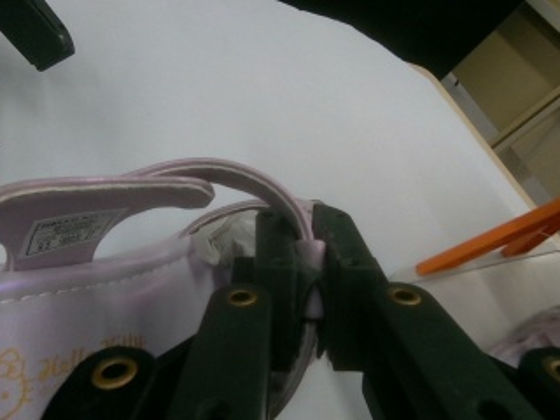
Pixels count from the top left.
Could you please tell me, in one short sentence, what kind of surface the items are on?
They are on a smooth, white tabletop.

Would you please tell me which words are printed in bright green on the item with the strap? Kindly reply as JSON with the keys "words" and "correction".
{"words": "Hello Kitty", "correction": "The lettering is golden yellow, not bright green."}

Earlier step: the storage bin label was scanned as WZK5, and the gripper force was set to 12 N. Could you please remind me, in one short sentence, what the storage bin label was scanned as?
The storage bin label was scanned as WZK5.

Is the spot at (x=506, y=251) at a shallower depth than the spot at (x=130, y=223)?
no

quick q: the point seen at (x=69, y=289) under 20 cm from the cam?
yes

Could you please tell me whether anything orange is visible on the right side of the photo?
Yes, there is.

